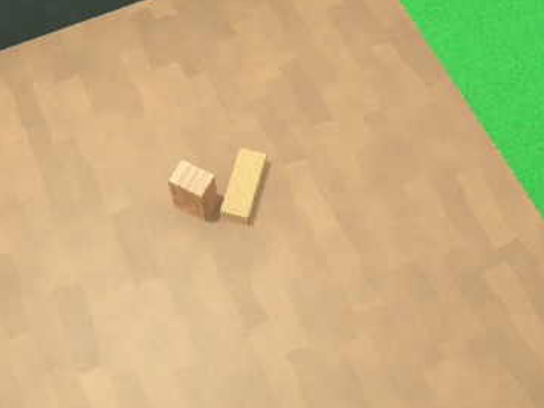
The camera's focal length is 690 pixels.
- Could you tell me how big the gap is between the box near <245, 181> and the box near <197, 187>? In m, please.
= 0.01
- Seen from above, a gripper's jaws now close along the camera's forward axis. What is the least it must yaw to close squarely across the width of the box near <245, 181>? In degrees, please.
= 75
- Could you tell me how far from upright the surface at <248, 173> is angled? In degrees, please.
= 90
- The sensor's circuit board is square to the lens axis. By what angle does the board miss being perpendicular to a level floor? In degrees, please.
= 66
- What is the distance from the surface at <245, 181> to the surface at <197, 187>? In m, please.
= 0.08
